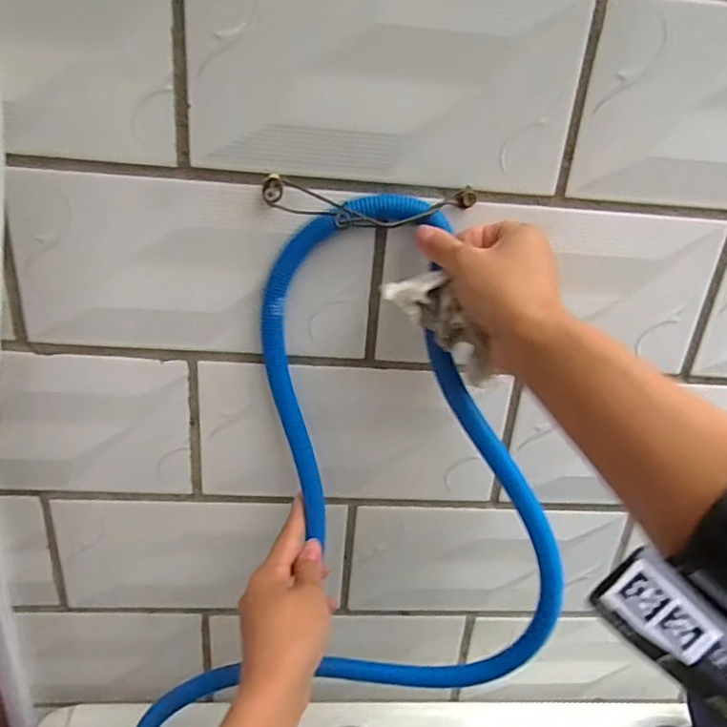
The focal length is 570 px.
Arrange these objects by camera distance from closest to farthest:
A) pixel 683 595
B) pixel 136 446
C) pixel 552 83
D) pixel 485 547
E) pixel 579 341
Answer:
pixel 683 595 → pixel 579 341 → pixel 552 83 → pixel 136 446 → pixel 485 547

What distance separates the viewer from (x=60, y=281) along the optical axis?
1.377 feet

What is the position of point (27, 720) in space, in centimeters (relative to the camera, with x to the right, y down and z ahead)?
(-34.3, 36.5, 58.4)

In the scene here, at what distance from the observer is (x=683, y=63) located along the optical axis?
38.3cm

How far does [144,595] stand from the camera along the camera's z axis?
0.557 metres

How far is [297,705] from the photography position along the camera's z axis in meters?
0.352

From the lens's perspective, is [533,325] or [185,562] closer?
[533,325]

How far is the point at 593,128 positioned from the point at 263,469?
36.4cm

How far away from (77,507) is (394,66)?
437mm

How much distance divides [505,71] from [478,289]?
0.163m

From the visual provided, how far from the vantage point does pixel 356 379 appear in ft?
1.558

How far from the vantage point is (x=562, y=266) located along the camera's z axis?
446 millimetres

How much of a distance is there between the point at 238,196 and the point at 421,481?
286mm

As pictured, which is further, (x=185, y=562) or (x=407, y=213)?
(x=185, y=562)

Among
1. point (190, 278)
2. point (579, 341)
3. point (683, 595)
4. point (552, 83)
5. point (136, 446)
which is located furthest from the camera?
point (136, 446)

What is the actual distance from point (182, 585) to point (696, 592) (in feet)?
1.487

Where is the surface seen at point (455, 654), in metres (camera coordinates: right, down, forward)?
(0.098, 0.311, 0.612)

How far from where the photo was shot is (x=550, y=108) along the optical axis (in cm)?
39.1

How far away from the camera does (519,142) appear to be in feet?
1.309

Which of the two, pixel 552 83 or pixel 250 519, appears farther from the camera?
pixel 250 519

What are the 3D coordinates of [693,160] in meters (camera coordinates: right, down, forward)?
(0.238, -0.146, 0.413)

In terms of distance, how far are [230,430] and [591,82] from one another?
0.373 metres

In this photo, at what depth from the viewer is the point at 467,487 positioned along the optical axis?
0.512 meters
